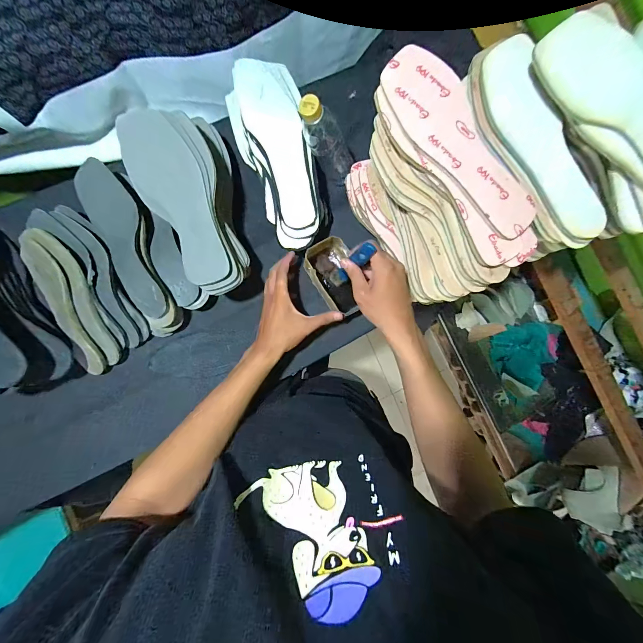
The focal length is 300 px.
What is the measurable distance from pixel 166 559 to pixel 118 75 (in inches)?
31.34

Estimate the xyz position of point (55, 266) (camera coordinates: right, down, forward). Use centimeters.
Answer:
(-42.0, -8.6, 47.2)

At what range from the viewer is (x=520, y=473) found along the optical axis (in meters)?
0.882

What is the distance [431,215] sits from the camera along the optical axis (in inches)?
15.41

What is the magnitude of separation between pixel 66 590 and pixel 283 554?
0.156 metres

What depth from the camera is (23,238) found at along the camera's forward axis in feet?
1.572

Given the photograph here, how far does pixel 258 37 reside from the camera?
0.588 m

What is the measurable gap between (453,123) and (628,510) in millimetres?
1009

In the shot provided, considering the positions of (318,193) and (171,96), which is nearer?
(318,193)

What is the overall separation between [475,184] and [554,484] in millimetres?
931

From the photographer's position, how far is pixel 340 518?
0.772ft

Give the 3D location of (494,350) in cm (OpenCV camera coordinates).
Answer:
(49.5, 8.2, 85.6)

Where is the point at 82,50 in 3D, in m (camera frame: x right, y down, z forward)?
(-0.410, -0.464, 0.513)

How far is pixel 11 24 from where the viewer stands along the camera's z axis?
17.40 inches

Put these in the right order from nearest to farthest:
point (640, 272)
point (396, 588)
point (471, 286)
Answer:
1. point (396, 588)
2. point (471, 286)
3. point (640, 272)

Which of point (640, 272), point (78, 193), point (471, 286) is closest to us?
point (471, 286)

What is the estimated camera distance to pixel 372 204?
0.480 m

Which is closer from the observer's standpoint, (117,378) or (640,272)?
(117,378)

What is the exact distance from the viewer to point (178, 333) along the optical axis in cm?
51.7

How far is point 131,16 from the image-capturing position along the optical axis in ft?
1.610

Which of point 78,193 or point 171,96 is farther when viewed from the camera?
point 171,96

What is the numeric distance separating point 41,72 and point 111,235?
12.85 inches

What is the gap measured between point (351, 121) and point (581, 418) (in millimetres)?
955
